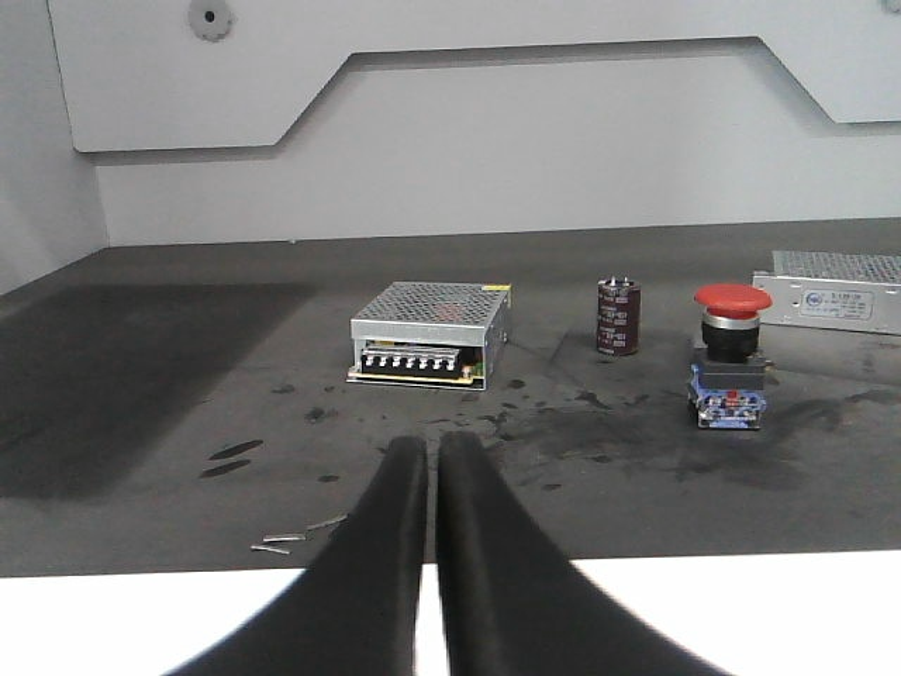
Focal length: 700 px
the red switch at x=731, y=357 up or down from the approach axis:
down
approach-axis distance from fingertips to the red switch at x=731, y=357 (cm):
24.6
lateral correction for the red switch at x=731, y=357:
right
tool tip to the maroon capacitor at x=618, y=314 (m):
0.405
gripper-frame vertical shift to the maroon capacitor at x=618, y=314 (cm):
11.8 down
